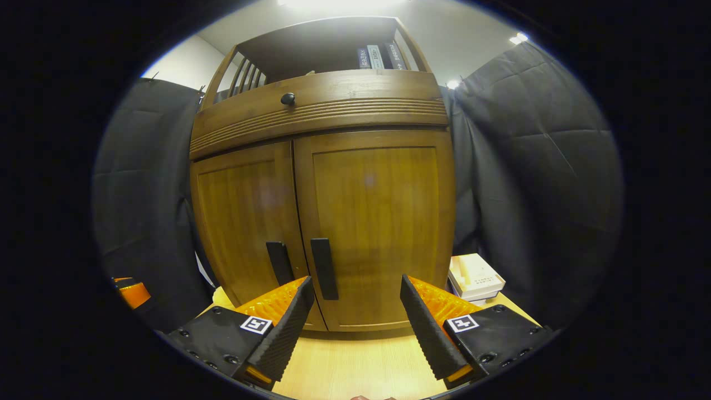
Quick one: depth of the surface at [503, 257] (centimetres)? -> 68 centimetres
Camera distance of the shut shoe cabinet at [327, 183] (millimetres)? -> 288 millimetres
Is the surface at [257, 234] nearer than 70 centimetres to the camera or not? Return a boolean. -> true
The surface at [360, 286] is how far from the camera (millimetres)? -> 316 millimetres
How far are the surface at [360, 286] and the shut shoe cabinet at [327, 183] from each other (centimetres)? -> 23 centimetres
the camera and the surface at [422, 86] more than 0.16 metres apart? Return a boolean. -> true
